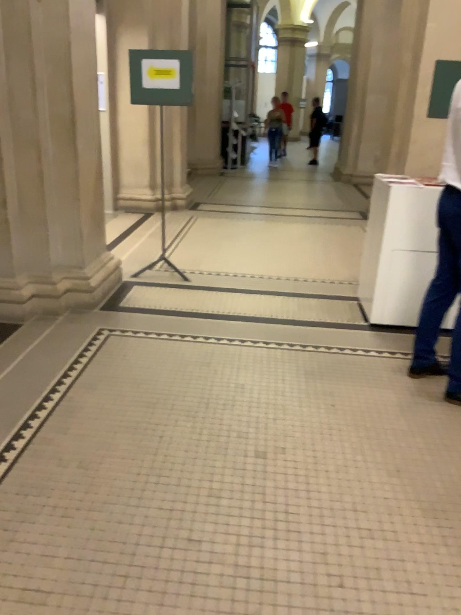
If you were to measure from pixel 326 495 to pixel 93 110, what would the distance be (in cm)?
293

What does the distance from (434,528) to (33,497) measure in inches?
59.2

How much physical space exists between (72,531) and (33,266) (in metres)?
2.22

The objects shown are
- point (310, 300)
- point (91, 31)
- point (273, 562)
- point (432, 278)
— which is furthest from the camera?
point (310, 300)

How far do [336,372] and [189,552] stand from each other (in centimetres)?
153

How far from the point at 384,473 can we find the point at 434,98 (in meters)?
3.06

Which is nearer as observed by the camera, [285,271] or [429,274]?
[429,274]

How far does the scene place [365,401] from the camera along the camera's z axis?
107 inches

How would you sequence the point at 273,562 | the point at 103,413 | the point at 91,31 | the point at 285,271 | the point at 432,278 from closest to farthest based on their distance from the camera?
the point at 273,562 < the point at 103,413 < the point at 432,278 < the point at 91,31 < the point at 285,271

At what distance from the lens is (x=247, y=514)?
76.1 inches

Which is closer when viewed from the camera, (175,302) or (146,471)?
(146,471)

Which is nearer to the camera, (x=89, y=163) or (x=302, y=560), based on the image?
(x=302, y=560)

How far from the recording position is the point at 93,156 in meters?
3.70

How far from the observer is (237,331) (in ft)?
11.5

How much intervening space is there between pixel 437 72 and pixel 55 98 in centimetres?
286

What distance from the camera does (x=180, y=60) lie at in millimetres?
4109

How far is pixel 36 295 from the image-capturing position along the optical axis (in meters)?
3.54

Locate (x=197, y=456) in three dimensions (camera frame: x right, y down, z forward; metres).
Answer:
(-0.14, 0.67, 2.24)

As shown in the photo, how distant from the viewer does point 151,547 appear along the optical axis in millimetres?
1767

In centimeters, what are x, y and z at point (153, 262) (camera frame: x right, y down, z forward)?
(-71, -36, 480)

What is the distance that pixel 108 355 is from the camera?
3.10 meters

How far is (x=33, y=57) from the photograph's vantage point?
3211mm

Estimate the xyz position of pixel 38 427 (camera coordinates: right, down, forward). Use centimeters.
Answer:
(-88, 58, 238)
